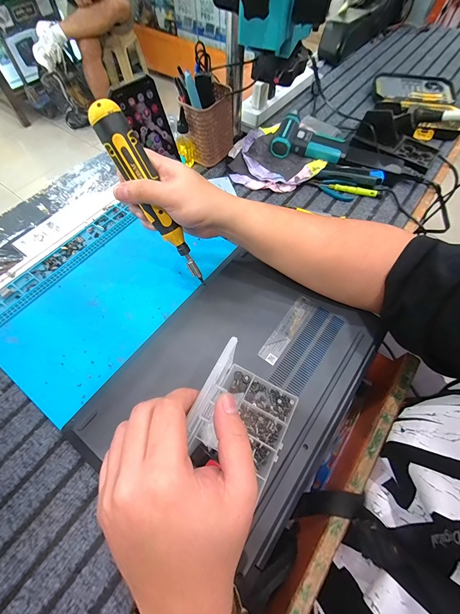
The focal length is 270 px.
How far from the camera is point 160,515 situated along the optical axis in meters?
0.15

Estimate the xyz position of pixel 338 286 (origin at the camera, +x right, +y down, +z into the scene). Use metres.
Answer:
(0.137, -0.026, 0.339)

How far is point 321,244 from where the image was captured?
0.32m

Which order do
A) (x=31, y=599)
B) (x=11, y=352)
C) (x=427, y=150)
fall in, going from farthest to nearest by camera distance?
(x=427, y=150) > (x=11, y=352) > (x=31, y=599)

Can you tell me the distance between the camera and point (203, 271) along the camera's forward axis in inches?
16.82

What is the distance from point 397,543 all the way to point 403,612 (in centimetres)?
4.2

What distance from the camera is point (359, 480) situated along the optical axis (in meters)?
0.30

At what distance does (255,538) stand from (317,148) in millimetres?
597

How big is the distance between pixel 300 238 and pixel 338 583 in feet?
1.22

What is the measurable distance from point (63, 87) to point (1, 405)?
8.285 feet

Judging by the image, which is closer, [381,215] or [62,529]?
[62,529]

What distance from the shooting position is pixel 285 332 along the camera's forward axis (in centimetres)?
35.3

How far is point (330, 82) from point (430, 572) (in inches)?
38.46

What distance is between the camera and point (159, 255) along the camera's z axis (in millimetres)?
435

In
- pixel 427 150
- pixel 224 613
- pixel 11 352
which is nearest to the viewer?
pixel 224 613

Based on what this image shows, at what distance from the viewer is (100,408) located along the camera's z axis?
0.30 m

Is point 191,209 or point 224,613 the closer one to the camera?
point 224,613

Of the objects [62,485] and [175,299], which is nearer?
[62,485]

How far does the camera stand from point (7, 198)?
1741 mm

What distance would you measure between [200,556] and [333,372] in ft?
0.78

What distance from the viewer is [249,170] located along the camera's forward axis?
52.8 cm

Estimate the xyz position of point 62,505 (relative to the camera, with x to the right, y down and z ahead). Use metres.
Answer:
(-0.177, 0.210, 0.284)

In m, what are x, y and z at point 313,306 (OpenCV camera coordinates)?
(0.116, 0.000, 0.371)
